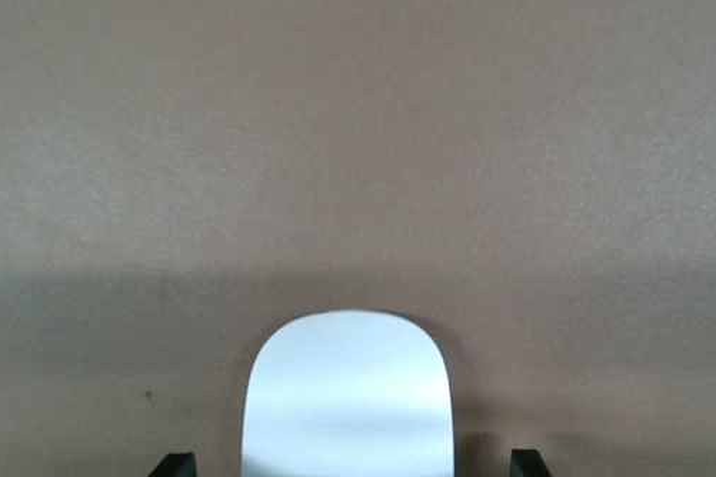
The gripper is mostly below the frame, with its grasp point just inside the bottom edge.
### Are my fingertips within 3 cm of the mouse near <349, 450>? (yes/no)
yes

